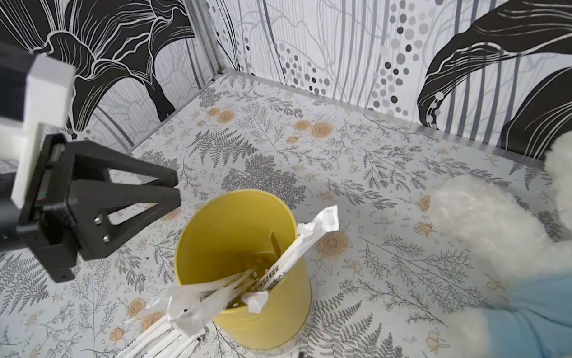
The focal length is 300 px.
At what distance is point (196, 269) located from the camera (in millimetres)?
289

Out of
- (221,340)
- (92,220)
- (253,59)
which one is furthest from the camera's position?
(253,59)

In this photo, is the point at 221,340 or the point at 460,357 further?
the point at 221,340

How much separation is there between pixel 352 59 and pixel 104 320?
22.29 inches

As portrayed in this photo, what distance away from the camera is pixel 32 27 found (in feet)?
1.659

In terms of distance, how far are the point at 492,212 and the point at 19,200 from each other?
423 mm

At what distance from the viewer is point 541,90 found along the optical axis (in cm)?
42.7

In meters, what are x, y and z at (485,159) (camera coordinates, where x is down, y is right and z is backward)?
(-0.023, 0.278, -0.467)

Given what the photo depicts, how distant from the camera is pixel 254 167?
21.33 inches

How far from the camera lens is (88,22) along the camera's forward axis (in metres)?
0.573

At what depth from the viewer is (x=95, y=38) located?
589 millimetres

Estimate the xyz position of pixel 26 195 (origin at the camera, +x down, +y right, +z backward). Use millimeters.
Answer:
(10, -176, -187)

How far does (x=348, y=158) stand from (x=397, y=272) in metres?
0.193

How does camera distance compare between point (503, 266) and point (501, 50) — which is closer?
point (503, 266)

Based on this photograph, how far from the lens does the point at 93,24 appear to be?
58.0cm

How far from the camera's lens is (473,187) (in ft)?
1.166

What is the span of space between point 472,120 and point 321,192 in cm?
24.8
